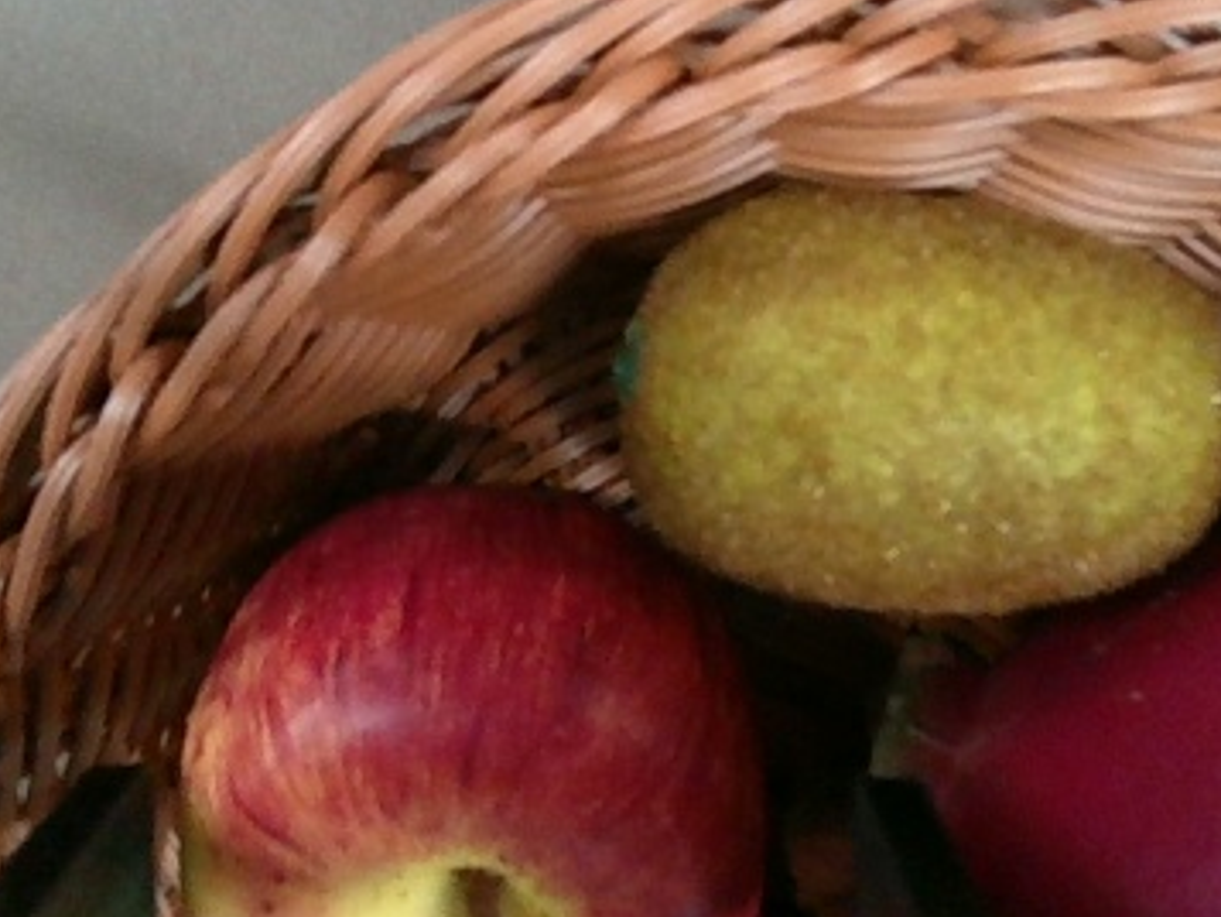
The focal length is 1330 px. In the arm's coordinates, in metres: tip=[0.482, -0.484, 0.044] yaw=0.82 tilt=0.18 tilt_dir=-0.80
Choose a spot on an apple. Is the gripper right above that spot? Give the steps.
Apple: at (477, 836)
Going straight down, the gripper lands at: (505, 864)
Gap right in the image ≈ 0.000 m
Gap up in the image ≈ 0.022 m
Image right, in the arm's axes = (cos(yaw), sin(yaw)) = (cos(0.82), sin(0.82)) = (0.682, 0.731)
Image up, in the arm's axes = (-sin(yaw), cos(yaw)) = (-0.731, 0.682)
Move = gap right * image right + gap up * image up = 0.000 * (0.682, 0.731) + 0.022 * (-0.731, 0.682) = (-0.016, 0.015) m
Goal = tip + move = (0.482, -0.484) + (-0.016, 0.015) = (0.466, -0.469) m
Distance to move = sqrt((-0.016)^2 + 0.015^2) = 0.022 m
Lined up (within 0.02 m)? 0.022 >= 0.02, so no
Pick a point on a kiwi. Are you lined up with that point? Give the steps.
Kiwi: at (908, 402)
Going straight down, the gripper lands at: (505, 864)
Gap right in the image ≈ 0.042 m
Gap up in the image ≈ 0.065 m
Image right, in the arm's axes = (cos(yaw), sin(yaw)) = (cos(0.82), sin(0.82)) = (0.682, 0.731)
Image up, in the arm's axes = (-sin(yaw), cos(yaw)) = (-0.731, 0.682)
Move = gap right * image right + gap up * image up = 0.042 * (0.682, 0.731) + 0.065 * (-0.731, 0.682) = (-0.019, 0.075) m
Goal = tip + move = (0.482, -0.484) + (-0.019, 0.075) = (0.463, -0.409) m
Distance to move = sqrt((-0.019)^2 + 0.075^2) = 0.077 m
Lined up (within 0.02 m)? 0.077 >= 0.02, so no
